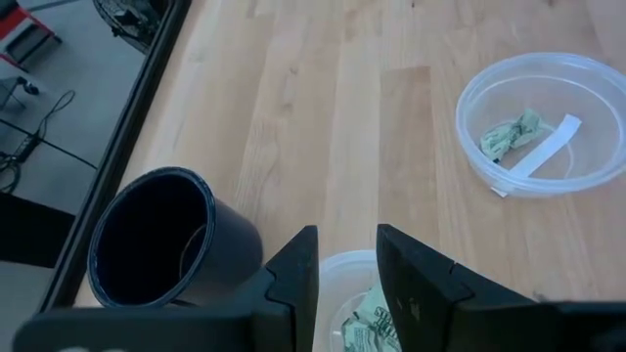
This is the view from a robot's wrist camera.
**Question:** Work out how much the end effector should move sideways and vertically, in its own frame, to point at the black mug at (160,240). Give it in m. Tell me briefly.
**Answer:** Move the gripper 0.145 meters left and 0.087 meters down.

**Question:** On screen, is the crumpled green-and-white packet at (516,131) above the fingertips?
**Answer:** Yes.

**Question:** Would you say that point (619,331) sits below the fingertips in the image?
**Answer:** Yes.

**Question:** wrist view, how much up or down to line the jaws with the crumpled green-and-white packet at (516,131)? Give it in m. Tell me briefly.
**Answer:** Should be 0.007 meters up.

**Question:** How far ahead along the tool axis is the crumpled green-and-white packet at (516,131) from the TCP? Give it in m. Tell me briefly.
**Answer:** Something like 0.150 meters.

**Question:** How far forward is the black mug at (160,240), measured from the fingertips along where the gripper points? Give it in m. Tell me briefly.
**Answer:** Estimated 0.142 meters.

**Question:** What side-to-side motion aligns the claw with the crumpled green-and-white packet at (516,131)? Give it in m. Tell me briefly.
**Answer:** 0.148 meters right or so.

